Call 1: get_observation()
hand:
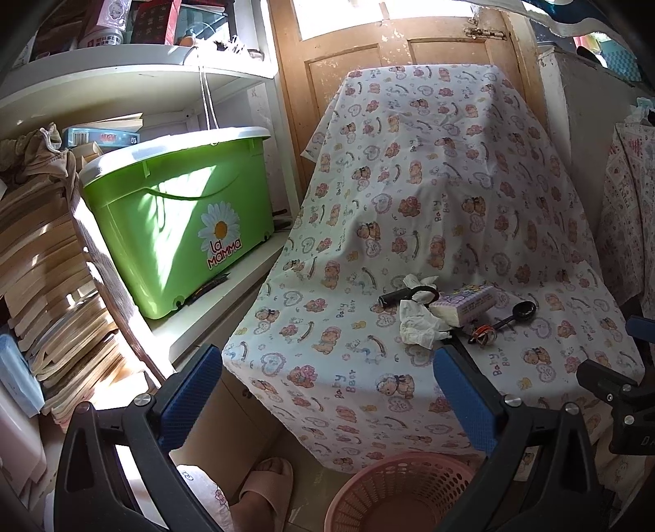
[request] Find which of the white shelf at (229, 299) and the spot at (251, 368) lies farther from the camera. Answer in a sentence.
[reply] Comparing the white shelf at (229, 299) with the spot at (251, 368), the object at greater depth is the white shelf at (229, 299).
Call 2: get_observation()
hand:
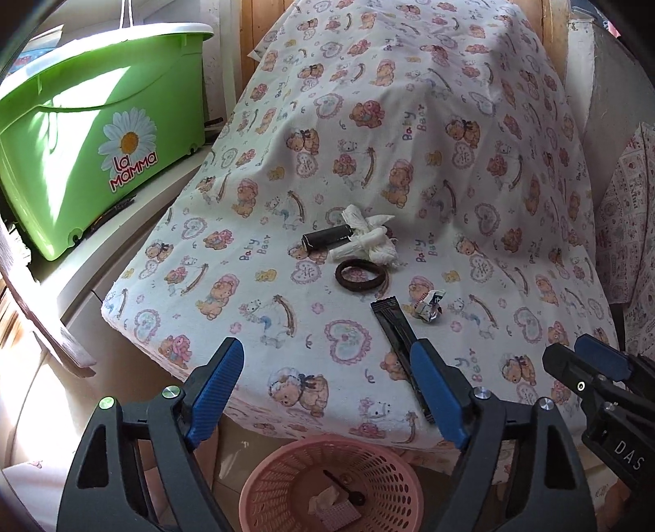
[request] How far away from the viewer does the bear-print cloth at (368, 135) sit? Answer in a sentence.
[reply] In camera coordinates, the bear-print cloth at (368, 135) has a depth of 22.1cm.
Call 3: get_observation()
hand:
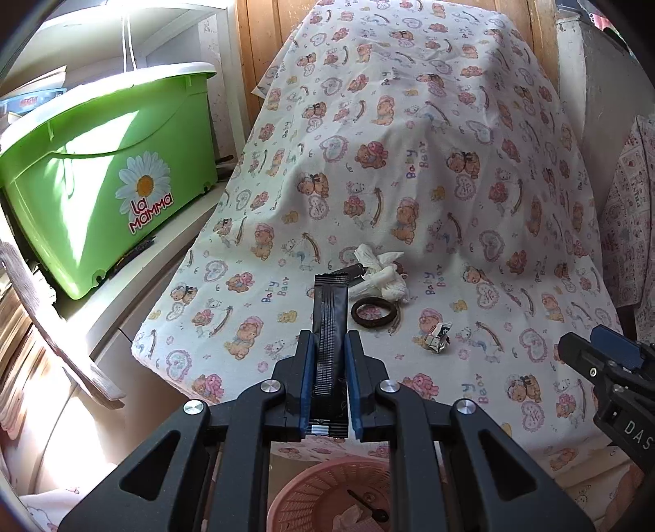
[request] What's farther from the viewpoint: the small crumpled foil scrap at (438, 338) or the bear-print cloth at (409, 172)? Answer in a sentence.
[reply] As for the small crumpled foil scrap at (438, 338) and the bear-print cloth at (409, 172), the farther away is the bear-print cloth.
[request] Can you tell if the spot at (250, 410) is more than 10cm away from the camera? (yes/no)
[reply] No.
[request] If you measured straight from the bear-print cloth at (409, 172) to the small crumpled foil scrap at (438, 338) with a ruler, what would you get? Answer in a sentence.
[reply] Taking depth into account, the bear-print cloth at (409, 172) and the small crumpled foil scrap at (438, 338) are 16.4cm apart.
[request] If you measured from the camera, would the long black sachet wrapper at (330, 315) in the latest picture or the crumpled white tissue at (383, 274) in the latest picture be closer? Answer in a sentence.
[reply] Weighing the long black sachet wrapper at (330, 315) in the latest picture against the crumpled white tissue at (383, 274) in the latest picture for camera distance, the nearer is the long black sachet wrapper.
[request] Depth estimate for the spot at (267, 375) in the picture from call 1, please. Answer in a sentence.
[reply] The photo places the spot at (267, 375) in the picture from call 1 at a depth of 26.9cm.
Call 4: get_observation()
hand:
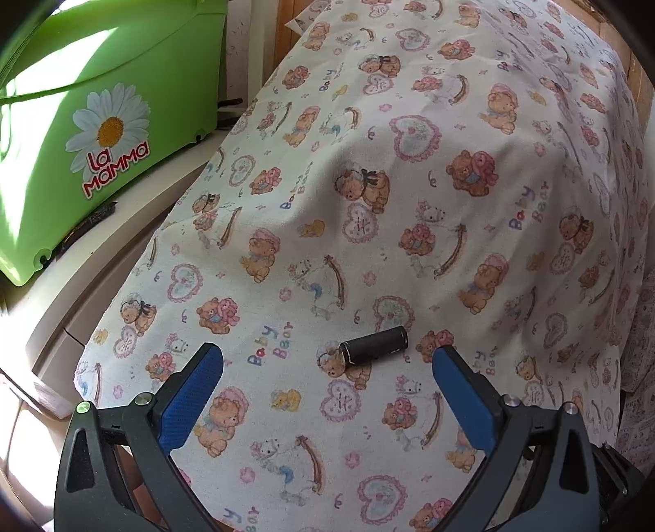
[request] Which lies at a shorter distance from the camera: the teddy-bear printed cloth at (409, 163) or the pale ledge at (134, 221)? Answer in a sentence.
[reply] The teddy-bear printed cloth at (409, 163) and the pale ledge at (134, 221) differ in depth, and the closer of them is the teddy-bear printed cloth.
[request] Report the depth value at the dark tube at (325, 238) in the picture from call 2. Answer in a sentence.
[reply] The camera is separated from the dark tube at (325, 238) in the picture from call 2 by 23.4cm.
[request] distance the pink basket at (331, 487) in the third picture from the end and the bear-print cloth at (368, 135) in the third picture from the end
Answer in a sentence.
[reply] The distance from the pink basket at (331, 487) in the third picture from the end to the bear-print cloth at (368, 135) in the third picture from the end is 58.3cm.
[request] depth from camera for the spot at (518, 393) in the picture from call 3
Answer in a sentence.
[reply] Measured from the camera, the spot at (518, 393) in the picture from call 3 is 14.4cm away.
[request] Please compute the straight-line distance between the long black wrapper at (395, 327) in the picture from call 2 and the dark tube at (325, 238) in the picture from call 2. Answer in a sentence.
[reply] The estimated distance from the dark tube at (325, 238) in the picture from call 2 to the long black wrapper at (395, 327) in the picture from call 2 is 10.7cm.
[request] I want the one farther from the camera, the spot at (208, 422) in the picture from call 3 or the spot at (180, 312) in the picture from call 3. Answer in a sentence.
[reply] Of the spot at (208, 422) in the picture from call 3 and the spot at (180, 312) in the picture from call 3, the more remote from the camera is the spot at (180, 312) in the picture from call 3.
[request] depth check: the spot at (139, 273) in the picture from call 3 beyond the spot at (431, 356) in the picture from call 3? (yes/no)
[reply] Yes.
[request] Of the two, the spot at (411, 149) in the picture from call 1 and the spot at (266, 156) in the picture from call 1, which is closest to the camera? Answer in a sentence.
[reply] For the spot at (411, 149) in the picture from call 1 versus the spot at (266, 156) in the picture from call 1, closer to the camera is the spot at (411, 149) in the picture from call 1.
